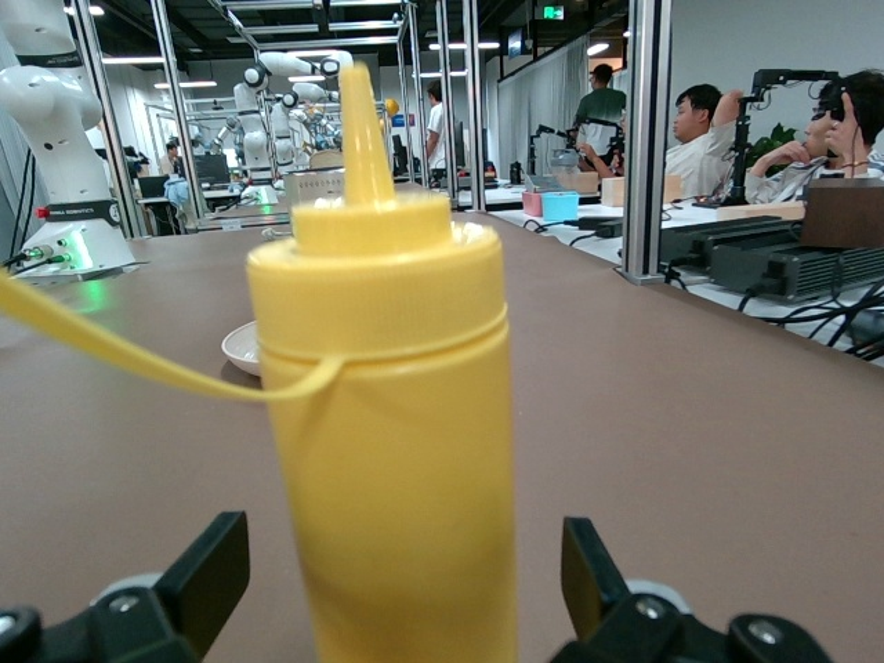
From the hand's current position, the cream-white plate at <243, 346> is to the left.
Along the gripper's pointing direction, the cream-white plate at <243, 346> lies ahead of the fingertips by 38.9cm.
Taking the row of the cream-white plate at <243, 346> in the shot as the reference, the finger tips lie below it.
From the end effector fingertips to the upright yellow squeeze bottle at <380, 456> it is 5.8cm.
